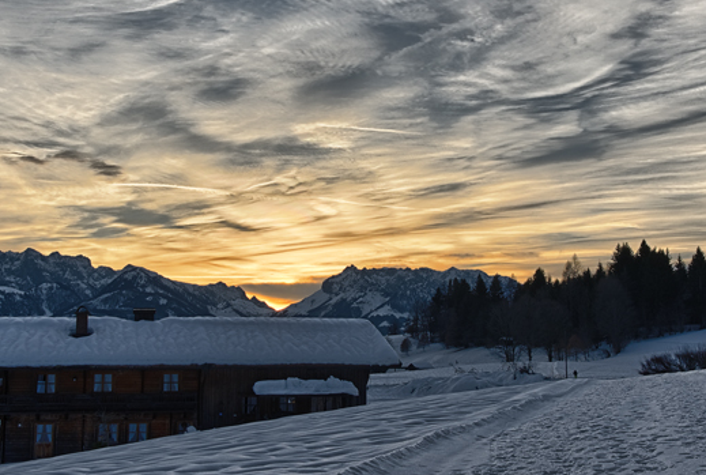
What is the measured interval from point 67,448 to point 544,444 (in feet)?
104

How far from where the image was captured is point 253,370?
43.1 m

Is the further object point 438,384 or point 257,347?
point 438,384

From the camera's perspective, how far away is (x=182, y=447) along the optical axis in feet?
64.8

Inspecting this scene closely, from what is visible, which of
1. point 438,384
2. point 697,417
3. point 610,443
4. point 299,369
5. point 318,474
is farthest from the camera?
point 438,384

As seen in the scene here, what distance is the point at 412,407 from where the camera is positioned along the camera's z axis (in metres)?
24.8

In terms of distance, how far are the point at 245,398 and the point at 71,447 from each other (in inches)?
371

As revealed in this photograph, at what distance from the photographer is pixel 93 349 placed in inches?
1656

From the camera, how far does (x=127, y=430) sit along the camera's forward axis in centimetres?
4137

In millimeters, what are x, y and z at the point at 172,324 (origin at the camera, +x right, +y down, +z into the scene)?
(-10838, 5229, 45515)

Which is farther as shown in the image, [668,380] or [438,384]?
[438,384]

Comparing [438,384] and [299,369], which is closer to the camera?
[299,369]

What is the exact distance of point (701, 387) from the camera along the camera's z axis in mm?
26721

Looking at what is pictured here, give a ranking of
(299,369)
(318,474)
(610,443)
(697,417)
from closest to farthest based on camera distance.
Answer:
(318,474) → (610,443) → (697,417) → (299,369)

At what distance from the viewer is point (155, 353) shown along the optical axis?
139 feet

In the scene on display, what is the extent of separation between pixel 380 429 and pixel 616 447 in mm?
6408

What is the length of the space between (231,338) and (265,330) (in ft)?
8.55

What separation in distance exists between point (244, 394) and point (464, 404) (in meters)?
20.8

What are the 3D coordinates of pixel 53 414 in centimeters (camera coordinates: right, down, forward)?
(-1585, 937, 4047)

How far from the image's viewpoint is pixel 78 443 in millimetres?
40470

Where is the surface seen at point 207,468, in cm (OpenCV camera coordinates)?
(-274, 434, 1448)

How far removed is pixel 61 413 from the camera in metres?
40.5

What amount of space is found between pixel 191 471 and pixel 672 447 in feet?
28.6
